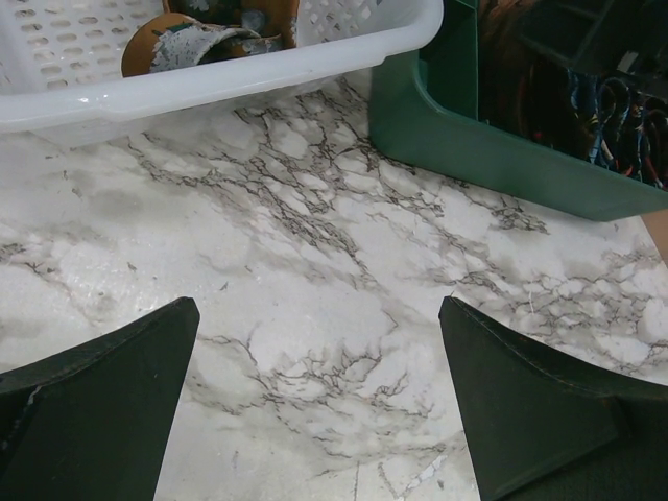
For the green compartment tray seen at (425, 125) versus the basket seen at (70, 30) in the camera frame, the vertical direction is down.
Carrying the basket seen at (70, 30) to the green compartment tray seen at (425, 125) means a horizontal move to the right in the frame.
